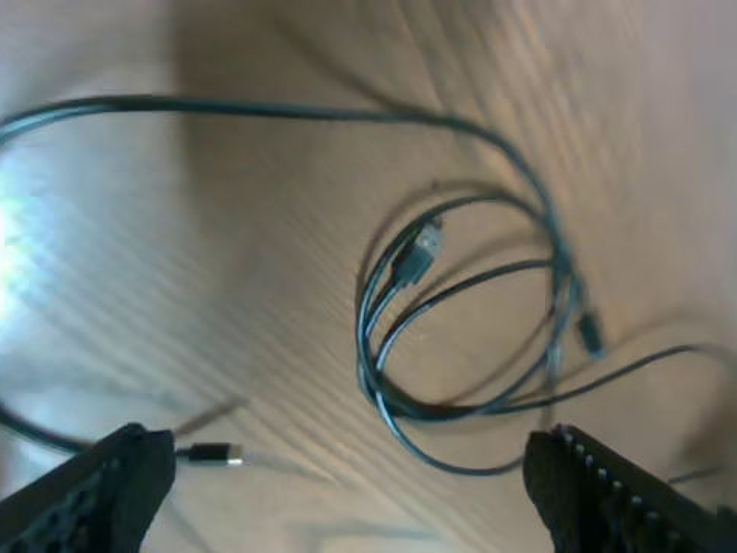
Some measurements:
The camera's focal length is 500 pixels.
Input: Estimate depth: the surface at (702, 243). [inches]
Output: Close to 14.5 in.
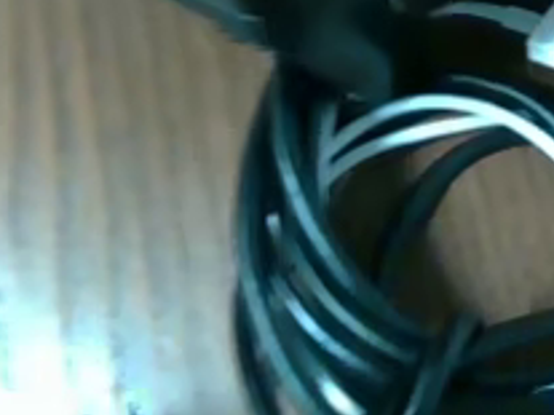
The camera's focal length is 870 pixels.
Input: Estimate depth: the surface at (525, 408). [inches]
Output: Close to 5.8 in.
